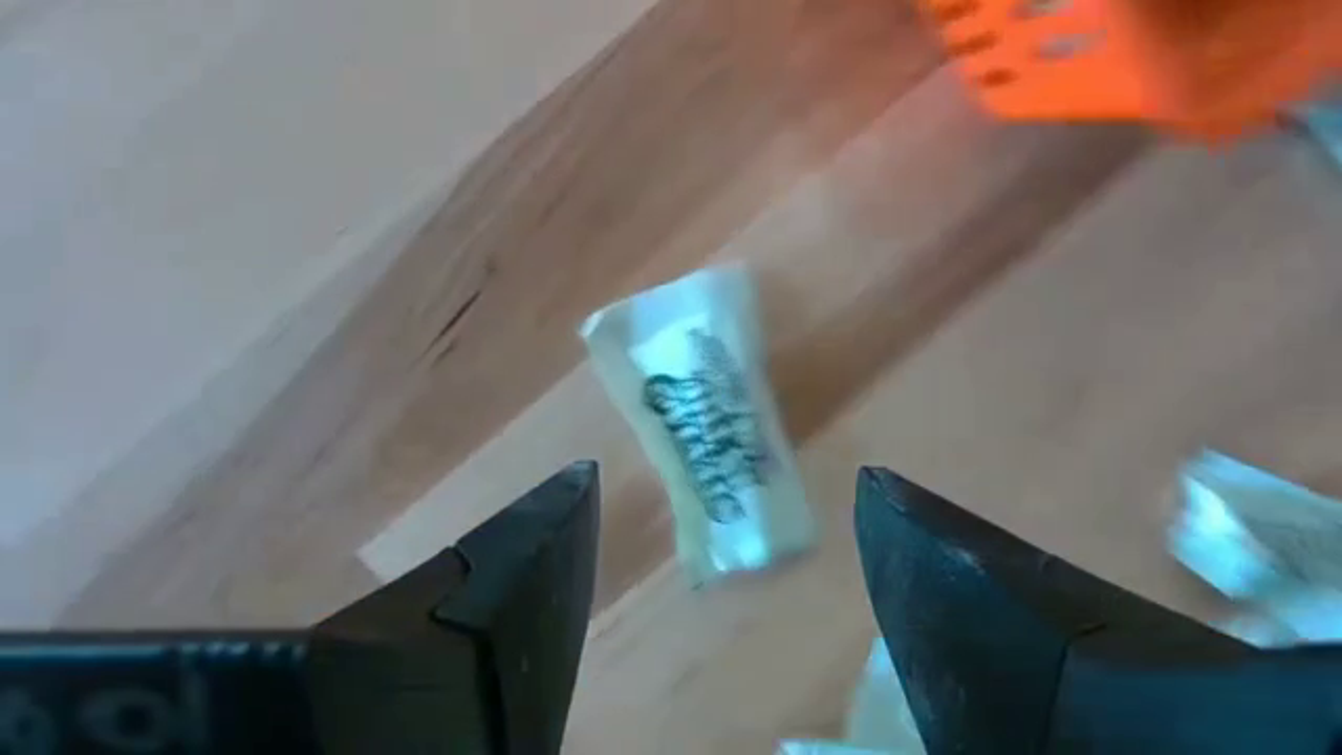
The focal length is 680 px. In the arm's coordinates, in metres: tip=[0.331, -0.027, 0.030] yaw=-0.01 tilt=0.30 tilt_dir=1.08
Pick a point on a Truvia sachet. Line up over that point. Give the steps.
Truvia sachet: at (674, 338)
Where the gripper would land: (704, 463)
Error right in the picture ≈ -0.006 m
Error up in the picture ≈ 0.025 m
Picture right, in the arm's axes = (cos(yaw), sin(yaw)) = (cos(-0.01), sin(-0.01)) = (1.000, -0.010)
Picture up, in the arm's axes = (-sin(yaw), cos(yaw)) = (0.010, 1.000)
Move = error right × picture right + error up × picture up = -0.006 × (1.000, -0.010) + 0.025 × (0.010, 1.000) = (-0.006, 0.025) m
Goal = tip + move = (0.331, -0.027) + (-0.006, 0.025) = (0.325, -0.002) m
Distance to move = √((-0.006)² + 0.025²) = 0.026 m
Lined up before the move (within 0.02 m)? 0.026 ≥ 0.02, so no
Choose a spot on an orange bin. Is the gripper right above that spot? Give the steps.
Orange bin: at (1196, 66)
Where the gripper would land: (704, 463)
Error right in the picture ≈ 0.054 m
Error up in the picture ≈ 0.061 m
Picture right, in the arm's axes = (cos(yaw), sin(yaw)) = (cos(-0.01), sin(-0.01)) = (1.000, -0.010)
Picture up, in the arm's axes = (-sin(yaw), cos(yaw)) = (0.010, 1.000)
Move = error right × picture right + error up × picture up = 0.054 × (1.000, -0.010) + 0.061 × (0.010, 1.000) = (0.055, 0.060) m
Goal = tip + move = (0.331, -0.027) + (0.055, 0.060) = (0.386, 0.033) m
Distance to move = √(0.055² + 0.060²) = 0.081 m
Lined up (within 0.02 m)? 0.081 ≥ 0.02, so no
